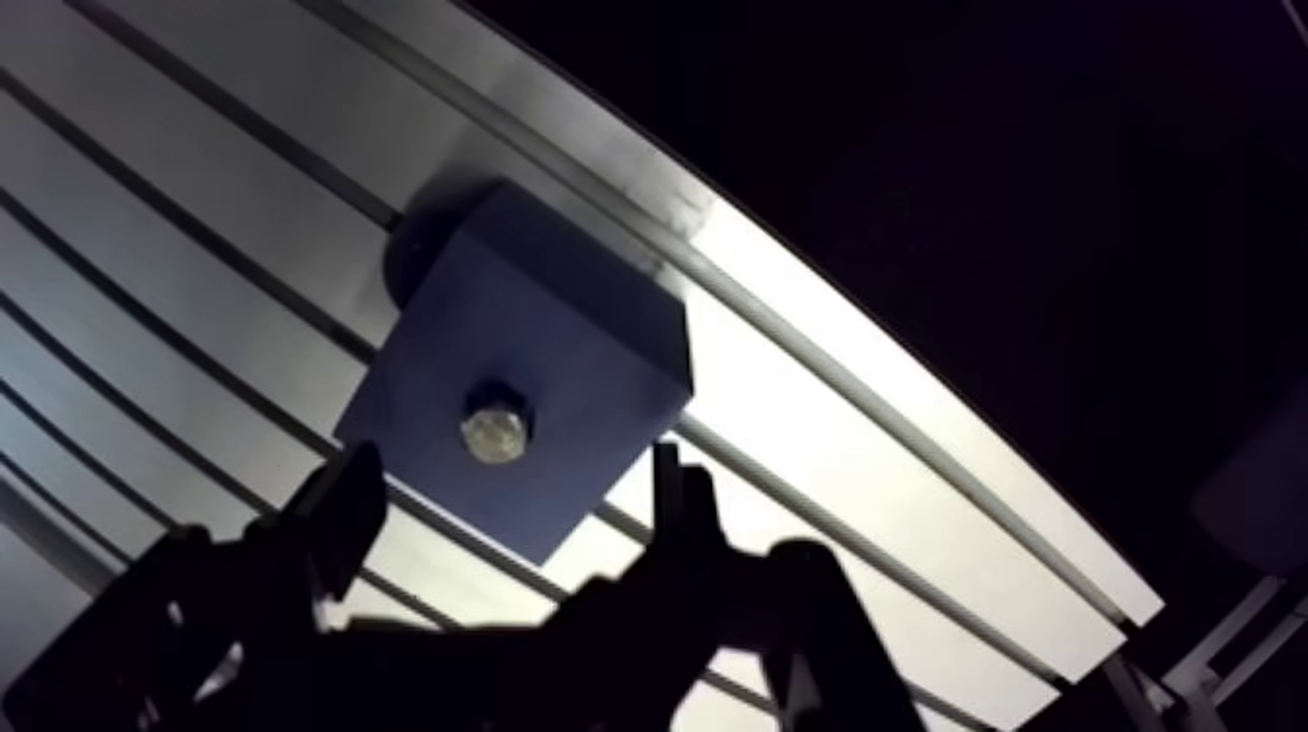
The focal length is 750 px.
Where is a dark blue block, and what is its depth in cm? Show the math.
Location: (534, 316)
Endpoints: (412, 300), (636, 455)
Size in pixels = sqrt((636 - 412)**2 + (455 - 300)**2) = 272 px
Physical size ~ 7.2 cm
Depth = focal length * physical size / size in pixels = 750 * 7.2 / 272 = 19.9 cm
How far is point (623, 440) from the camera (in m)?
0.20
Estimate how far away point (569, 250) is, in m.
0.22
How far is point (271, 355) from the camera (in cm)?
26.8
